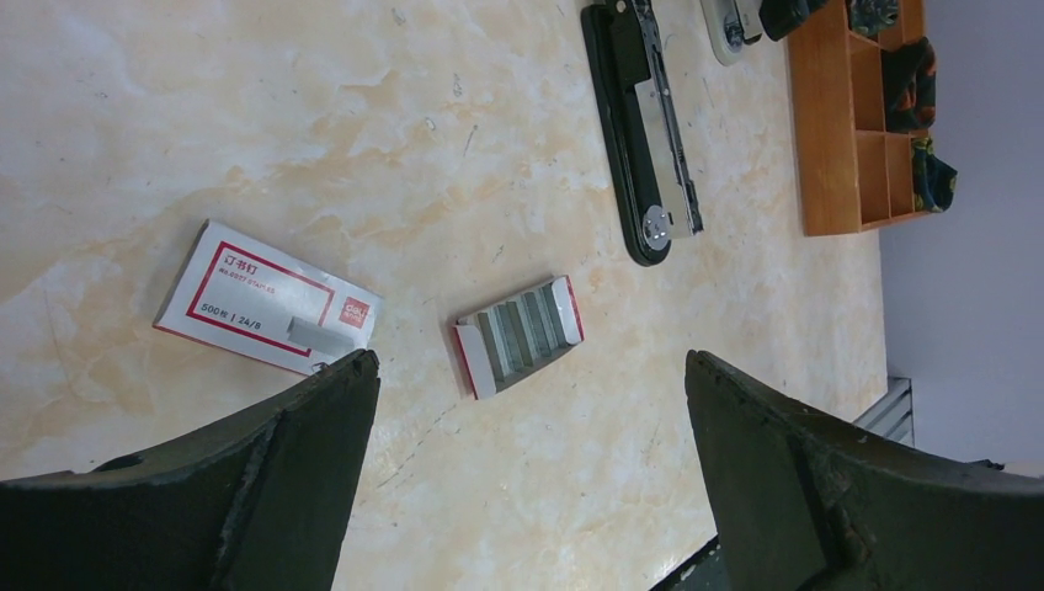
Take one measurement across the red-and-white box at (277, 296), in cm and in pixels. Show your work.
Physical size ≈ 3.7 cm
Opposite edges: (250, 355), (294, 259)
Size in pixels = √((294 − 250)² + (355 − 259)²) = 106 px
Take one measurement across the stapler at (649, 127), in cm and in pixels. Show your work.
Physical size ≈ 4.3 cm
Opposite edges: (604, 138), (676, 122)
Size in pixels = √((676 − 604)² + (138 − 122)²) = 74 px
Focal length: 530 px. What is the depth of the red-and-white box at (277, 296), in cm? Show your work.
Depth = focal length × physical size ÷ size in pixels = 530 × 3.7 ÷ 106 = 18.5 cm
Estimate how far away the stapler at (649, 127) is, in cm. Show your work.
Depth = focal length × physical size ÷ size in pixels = 530 × 4.3 ÷ 74 = 30.8 cm
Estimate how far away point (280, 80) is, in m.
0.200
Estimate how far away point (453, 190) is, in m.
0.250
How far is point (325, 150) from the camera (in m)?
0.211
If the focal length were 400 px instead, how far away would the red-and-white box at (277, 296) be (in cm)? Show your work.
Depth = focal length × physical size ÷ size in pixels = 400 × 3.7 ÷ 106 = 14.0 cm
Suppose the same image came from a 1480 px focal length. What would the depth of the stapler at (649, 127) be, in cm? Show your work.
Depth = focal length × physical size ÷ size in pixels = 1480 × 4.3 ÷ 74 = 86.0 cm
